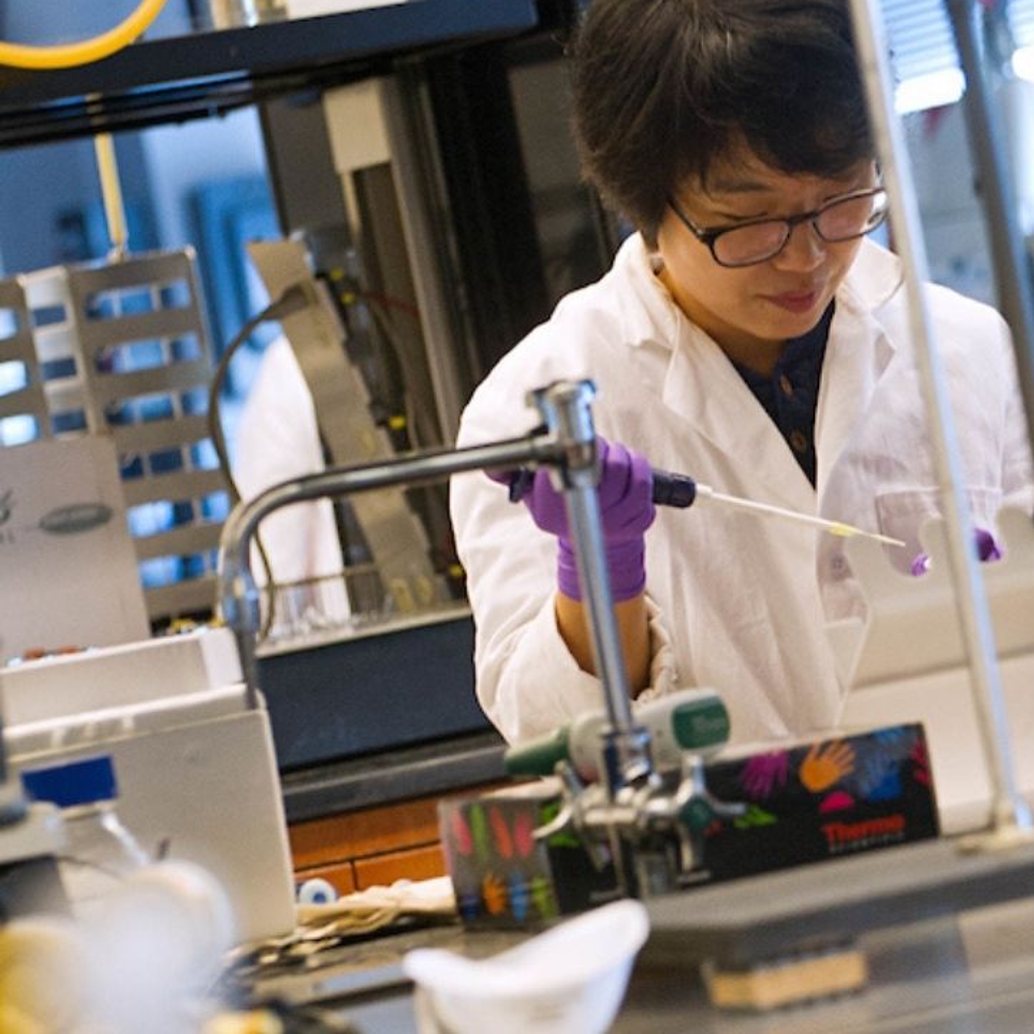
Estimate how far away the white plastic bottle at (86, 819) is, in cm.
198.3
